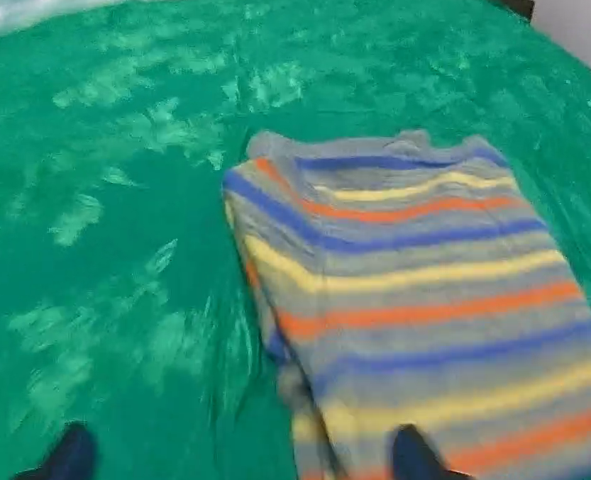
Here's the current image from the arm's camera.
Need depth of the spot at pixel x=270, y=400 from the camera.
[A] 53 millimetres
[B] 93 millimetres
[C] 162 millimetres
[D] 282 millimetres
[C] 162 millimetres
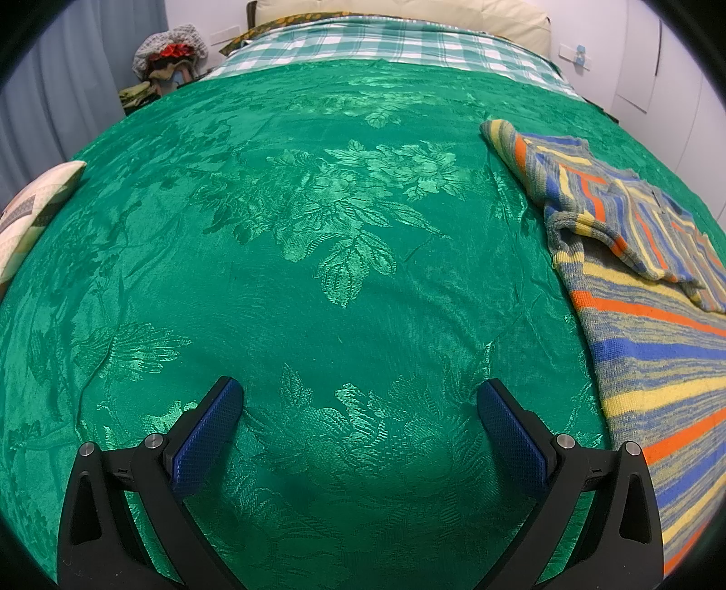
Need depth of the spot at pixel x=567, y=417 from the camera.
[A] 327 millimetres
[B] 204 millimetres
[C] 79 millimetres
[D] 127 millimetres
[C] 79 millimetres
